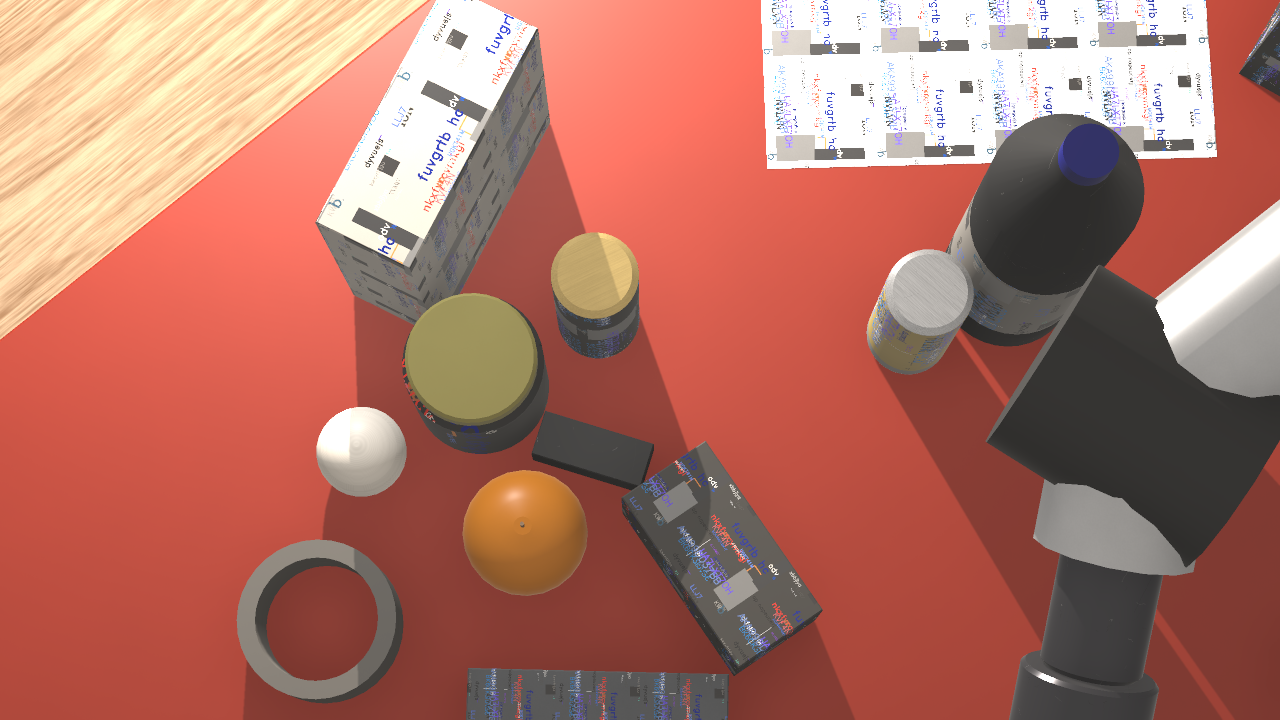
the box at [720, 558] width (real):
0.07 m.
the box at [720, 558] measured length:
0.13 m.
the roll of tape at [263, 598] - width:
0.10 m.
